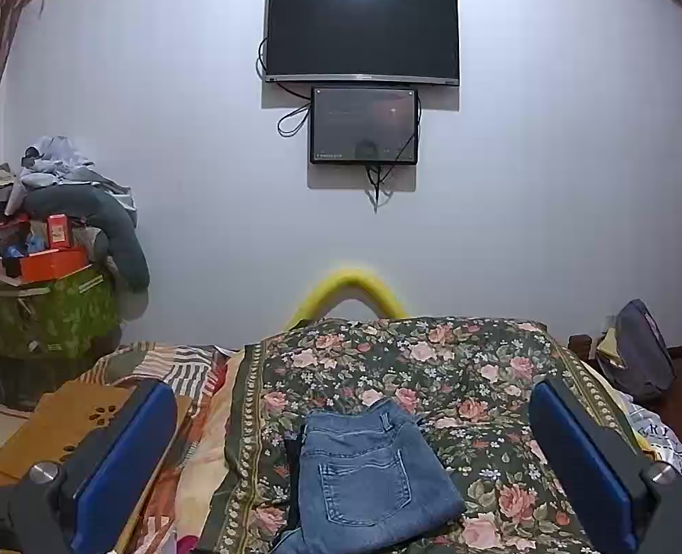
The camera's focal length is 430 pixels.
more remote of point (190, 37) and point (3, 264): point (190, 37)
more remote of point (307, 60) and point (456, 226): point (456, 226)
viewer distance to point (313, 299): 1.7 meters
